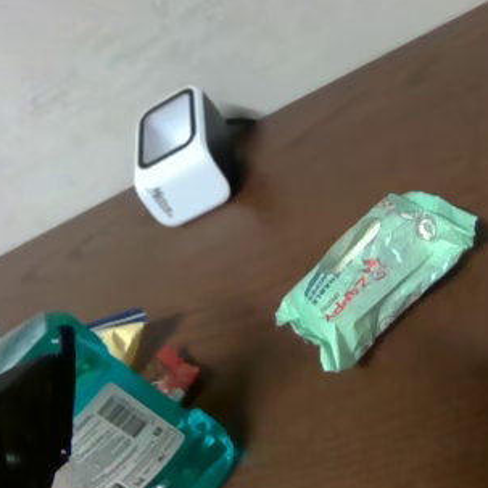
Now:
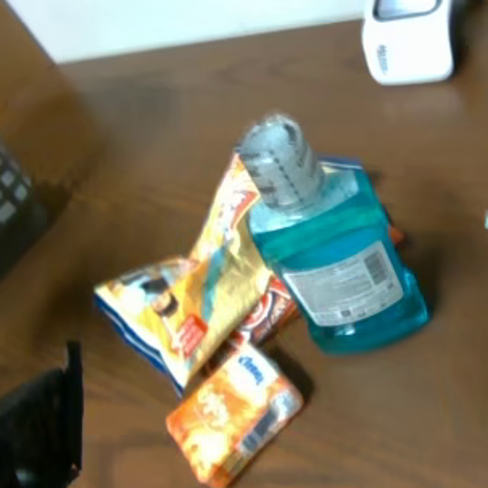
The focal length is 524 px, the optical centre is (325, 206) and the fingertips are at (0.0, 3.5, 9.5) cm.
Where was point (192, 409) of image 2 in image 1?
out of view
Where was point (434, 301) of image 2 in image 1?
[243, 430]
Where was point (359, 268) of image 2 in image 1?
[98, 424]
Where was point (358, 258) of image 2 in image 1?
[88, 413]
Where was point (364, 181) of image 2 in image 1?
[60, 319]
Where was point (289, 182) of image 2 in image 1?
out of view
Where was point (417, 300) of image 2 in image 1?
[212, 435]
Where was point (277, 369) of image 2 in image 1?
out of view
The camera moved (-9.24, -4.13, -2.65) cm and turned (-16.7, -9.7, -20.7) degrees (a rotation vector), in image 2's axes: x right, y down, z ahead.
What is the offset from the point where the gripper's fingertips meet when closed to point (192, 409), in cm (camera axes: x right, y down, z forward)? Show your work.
In image 1: out of view, so can't triangulate
Depth by eye ≈ 32.3 cm
Right of the camera = (x − centre x) × depth ÷ focal length = (192 − 325) × 32.3 ÷ 524 = -8.2 cm
Down from the camera = (y − centre y) × depth ÷ focal length = (409 − 206) × 32.3 ÷ 524 = 12.5 cm
From the fingertips = (right, down, depth) − fingertips = (-8.2, 12.5, 32.3) − (0.0, 3.5, 9.5) = (-8.2, 9.0, 22.8) cm
Between the fingers? no
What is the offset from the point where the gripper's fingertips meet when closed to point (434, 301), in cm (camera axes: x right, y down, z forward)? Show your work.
In image 1: (243, 430)
Lens distortion: small
Without the rotation = (243, 430) rotated by (16.7, 9.7, 20.7) degrees = (292, 242)
Shift in x = 292 − 434 = -142 px
Pixels from centre = 292 − 325 = -33 px
Depth = (focal length × move right − pixels from centre × move ahead) ÷ shift = (524 × (-9.24) − (-33) × (-2.65)) ÷ (-142) = (-4841.76 − 87.45) ÷ (-142) = -4929.21 ÷ (-142) = 34.7 cm
Right of the camera = (x − centre x) × depth ÷ focal length = (434 − 325) × 34.7 ÷ 524 = 7.2 cm
Down from the camera = (y − centre y) × depth ÷ focal length = (301 − 206) × 34.7 ÷ 524 = 6.3 cm
From the fingertips = (right, down, depth) − fingertips = (7.2, 6.3, 34.7) − (0.0, 3.5, 9.5) = (7.2, 2.8, 25.2) cm
Between the fingers? no
